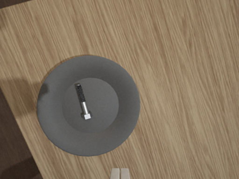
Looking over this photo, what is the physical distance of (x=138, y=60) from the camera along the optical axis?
15.96 inches

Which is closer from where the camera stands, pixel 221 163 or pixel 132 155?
pixel 132 155

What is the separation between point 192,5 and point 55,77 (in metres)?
0.355

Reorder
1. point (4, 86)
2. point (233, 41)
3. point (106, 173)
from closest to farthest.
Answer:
point (4, 86), point (106, 173), point (233, 41)

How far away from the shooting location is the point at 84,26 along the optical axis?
0.375 metres

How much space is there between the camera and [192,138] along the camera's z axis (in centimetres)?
45.2

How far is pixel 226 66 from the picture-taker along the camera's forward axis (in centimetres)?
45.6

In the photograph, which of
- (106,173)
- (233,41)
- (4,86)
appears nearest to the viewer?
(4,86)

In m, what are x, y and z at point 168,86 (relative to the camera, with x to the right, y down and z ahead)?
(0.119, -0.008, 0.426)

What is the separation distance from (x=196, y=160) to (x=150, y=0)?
1.352 ft

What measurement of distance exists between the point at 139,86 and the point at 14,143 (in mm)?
1055

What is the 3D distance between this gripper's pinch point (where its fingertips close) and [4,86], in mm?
333

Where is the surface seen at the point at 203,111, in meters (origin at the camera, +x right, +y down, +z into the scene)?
(0.215, 0.055, 0.452)

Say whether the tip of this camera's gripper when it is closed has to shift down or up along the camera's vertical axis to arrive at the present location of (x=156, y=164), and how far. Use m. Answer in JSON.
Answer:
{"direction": "down", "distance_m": 0.126}

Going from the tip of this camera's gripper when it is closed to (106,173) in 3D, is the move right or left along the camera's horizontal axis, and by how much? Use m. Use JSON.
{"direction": "left", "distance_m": 0.029}

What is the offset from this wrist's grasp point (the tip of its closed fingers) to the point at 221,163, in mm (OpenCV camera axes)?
(273, 141, 357)

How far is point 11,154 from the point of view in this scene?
3.654ft

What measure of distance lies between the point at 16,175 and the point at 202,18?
132.2cm

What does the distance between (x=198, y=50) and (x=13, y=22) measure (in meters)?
0.413

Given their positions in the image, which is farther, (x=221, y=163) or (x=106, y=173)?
(x=221, y=163)

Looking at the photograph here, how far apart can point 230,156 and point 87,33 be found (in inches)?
19.29

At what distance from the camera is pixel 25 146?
1.128 meters

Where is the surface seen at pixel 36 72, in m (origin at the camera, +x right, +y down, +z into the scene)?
(-0.170, -0.034, 0.362)

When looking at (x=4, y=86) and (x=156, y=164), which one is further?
(x=156, y=164)

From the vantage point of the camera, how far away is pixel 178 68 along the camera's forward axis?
428mm

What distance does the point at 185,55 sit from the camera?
16.87 inches

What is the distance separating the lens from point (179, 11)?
0.416 meters
